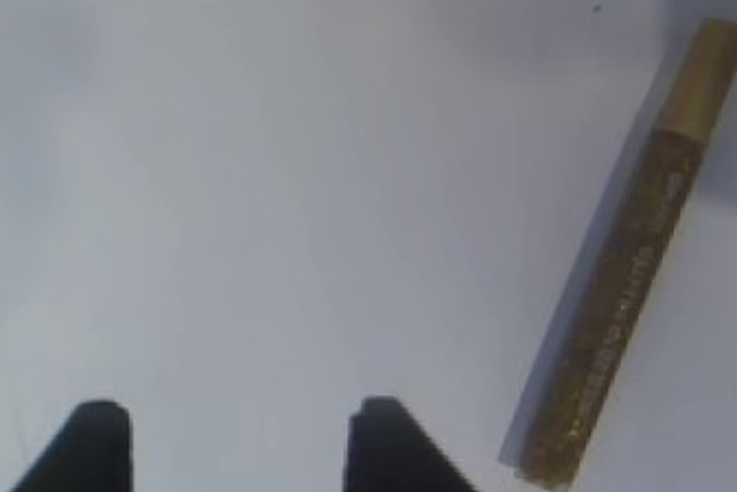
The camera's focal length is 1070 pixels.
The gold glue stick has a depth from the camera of 279 mm.
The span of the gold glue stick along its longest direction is 129 mm.
